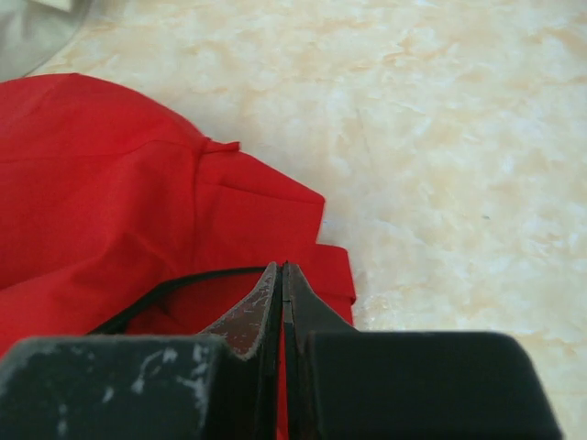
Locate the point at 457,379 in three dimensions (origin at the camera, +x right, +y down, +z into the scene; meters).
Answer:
(0.016, 0.015, 0.034)

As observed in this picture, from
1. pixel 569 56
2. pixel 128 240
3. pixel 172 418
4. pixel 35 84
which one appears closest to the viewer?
pixel 172 418

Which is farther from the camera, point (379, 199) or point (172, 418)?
point (379, 199)

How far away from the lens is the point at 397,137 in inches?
13.20

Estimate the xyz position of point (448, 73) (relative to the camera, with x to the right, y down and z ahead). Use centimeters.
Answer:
(15.4, -14.8, 35.2)

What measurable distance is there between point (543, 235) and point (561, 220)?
22mm

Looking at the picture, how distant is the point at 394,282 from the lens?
300 millimetres

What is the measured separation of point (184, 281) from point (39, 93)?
0.174 metres

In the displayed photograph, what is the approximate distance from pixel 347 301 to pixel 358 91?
0.204 meters

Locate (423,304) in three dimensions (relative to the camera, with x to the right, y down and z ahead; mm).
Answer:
(107, 67, 294)

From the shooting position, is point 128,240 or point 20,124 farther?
point 20,124

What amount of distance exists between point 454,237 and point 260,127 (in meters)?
0.203

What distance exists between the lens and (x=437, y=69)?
35.4 centimetres

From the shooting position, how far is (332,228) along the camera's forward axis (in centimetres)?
31.4

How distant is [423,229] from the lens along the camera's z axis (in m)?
0.311

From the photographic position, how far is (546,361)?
0.279 metres

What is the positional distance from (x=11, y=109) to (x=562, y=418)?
458 mm

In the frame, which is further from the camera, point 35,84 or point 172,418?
point 35,84

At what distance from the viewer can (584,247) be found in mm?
301

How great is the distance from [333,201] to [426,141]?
0.105m

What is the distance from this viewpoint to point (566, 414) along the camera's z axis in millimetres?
269

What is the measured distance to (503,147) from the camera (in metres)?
0.329

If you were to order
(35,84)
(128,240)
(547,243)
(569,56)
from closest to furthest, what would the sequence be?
(128,240), (35,84), (547,243), (569,56)
